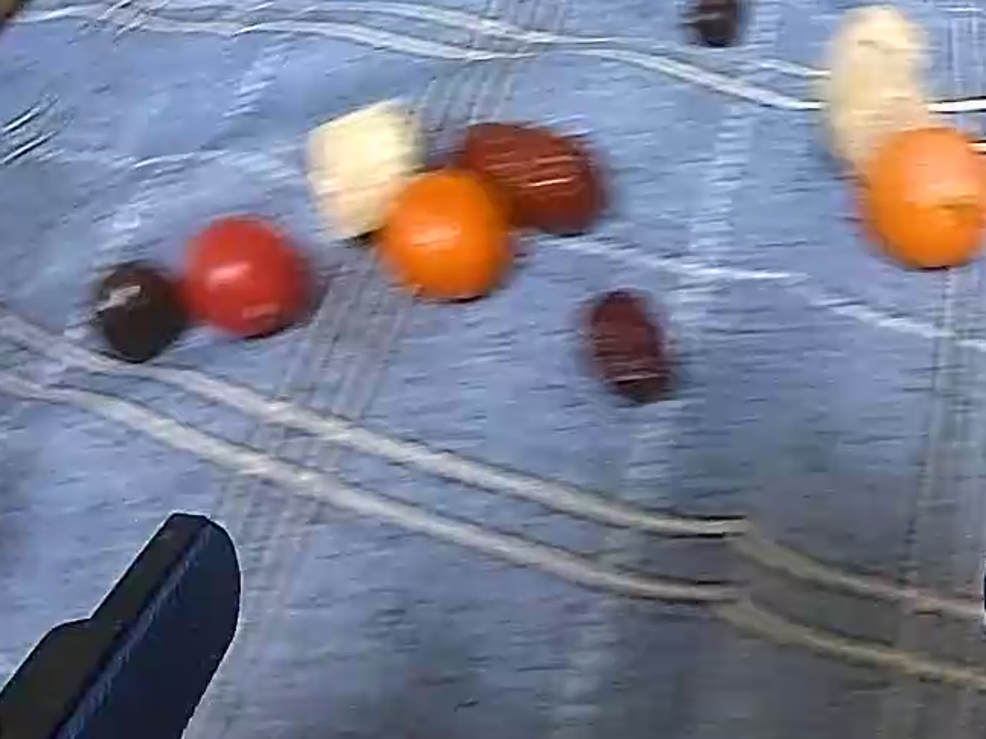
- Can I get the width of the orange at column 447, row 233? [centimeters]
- 3.2 centimeters
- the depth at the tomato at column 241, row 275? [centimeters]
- 21.3 centimeters
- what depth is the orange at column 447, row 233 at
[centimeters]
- 22.0 centimeters
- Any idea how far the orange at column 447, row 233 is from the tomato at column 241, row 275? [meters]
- 0.051 meters
